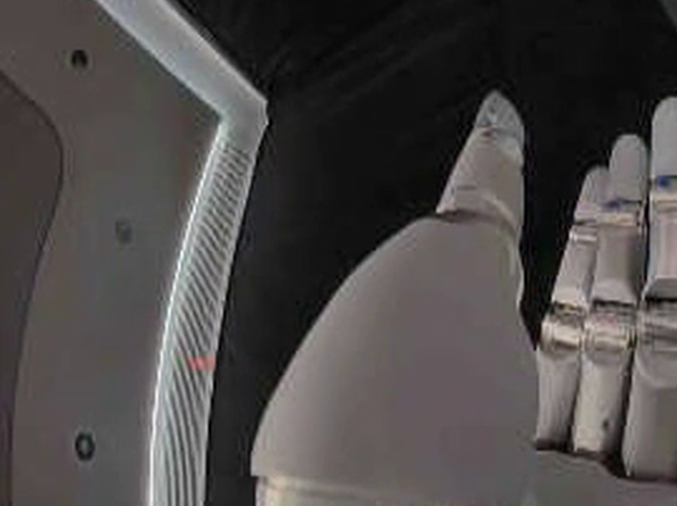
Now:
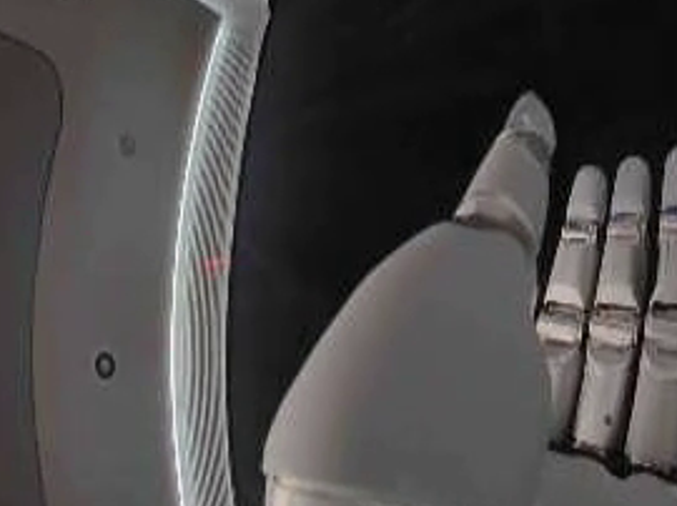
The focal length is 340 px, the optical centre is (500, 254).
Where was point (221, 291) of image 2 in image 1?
[205, 392]
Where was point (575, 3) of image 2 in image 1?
[556, 146]
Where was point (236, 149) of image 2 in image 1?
[228, 251]
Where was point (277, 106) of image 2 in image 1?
[270, 216]
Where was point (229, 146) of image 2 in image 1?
[221, 248]
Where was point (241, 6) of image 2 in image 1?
[242, 111]
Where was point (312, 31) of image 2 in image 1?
[308, 148]
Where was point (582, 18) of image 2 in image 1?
[563, 161]
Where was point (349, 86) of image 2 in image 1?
[343, 209]
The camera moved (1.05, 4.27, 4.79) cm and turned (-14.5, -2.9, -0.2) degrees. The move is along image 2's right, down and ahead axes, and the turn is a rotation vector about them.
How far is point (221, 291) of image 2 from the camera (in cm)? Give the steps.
Match in image 1: (205, 392)
Lens distortion: too large to triangulate
Estimated depth ≈ 123.8 cm
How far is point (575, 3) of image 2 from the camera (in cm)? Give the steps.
Match in image 1: (556, 146)
Lens distortion: too large to triangulate
Estimated depth ≈ 66.4 cm
